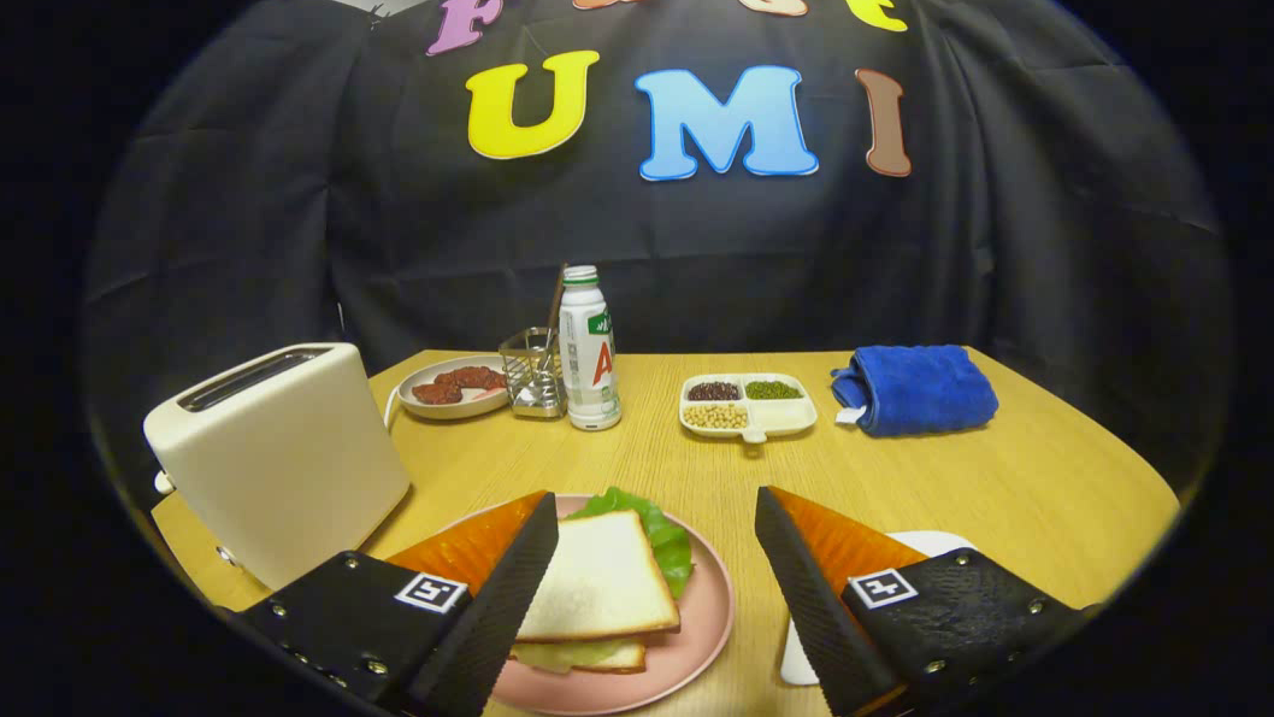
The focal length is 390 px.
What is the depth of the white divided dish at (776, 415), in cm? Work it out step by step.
Actual size ≈ 16.2 cm
Edge pixels: (679, 407), (814, 407)
Size in pixels = 814 - 679 = 135 px
Distance = focal length * actual size / size in pixels = 390 * 16.2 / 135 = 46.8 cm
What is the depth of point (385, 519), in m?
0.265
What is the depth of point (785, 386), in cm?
49.2
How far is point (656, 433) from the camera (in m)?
0.443
